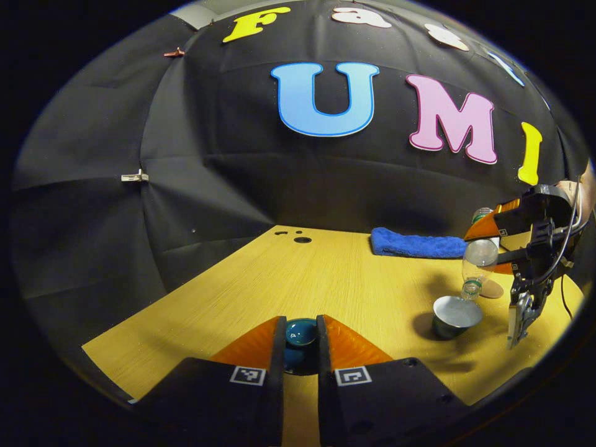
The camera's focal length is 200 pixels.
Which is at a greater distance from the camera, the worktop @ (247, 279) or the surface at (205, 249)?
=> The surface at (205, 249), it's more distant.
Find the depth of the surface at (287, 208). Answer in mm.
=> It's roughly 696 mm from the lens.
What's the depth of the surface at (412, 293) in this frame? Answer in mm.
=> I'd estimate 309 mm.
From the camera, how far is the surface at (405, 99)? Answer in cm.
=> It's about 42.8 cm away.
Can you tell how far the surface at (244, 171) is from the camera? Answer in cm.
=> About 64.4 cm.
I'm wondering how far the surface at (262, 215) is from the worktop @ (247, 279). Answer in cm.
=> Somewhere around 40.6 cm.
